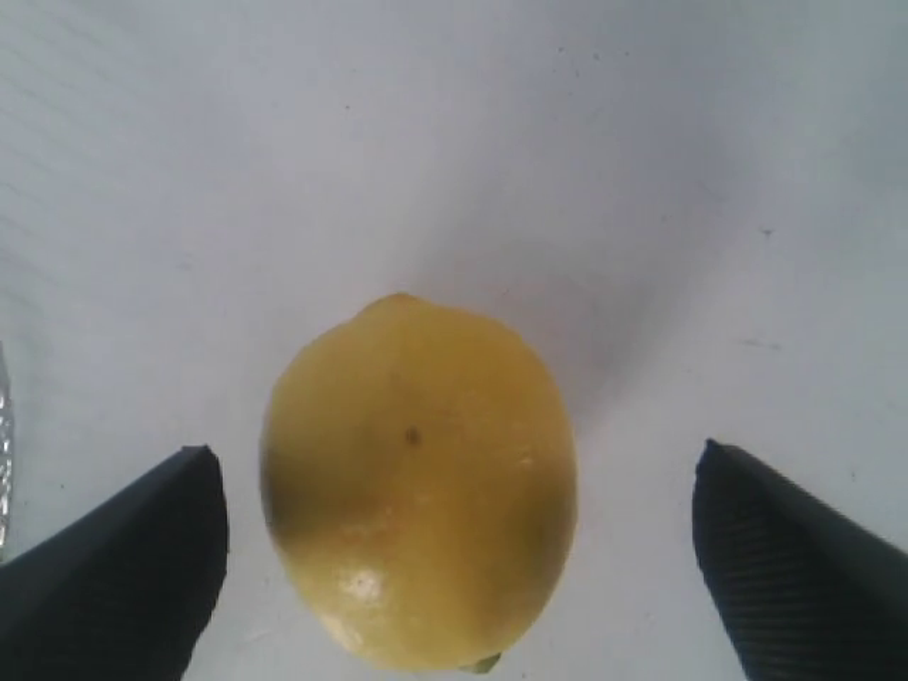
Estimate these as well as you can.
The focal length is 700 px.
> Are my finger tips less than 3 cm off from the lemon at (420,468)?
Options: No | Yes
Yes
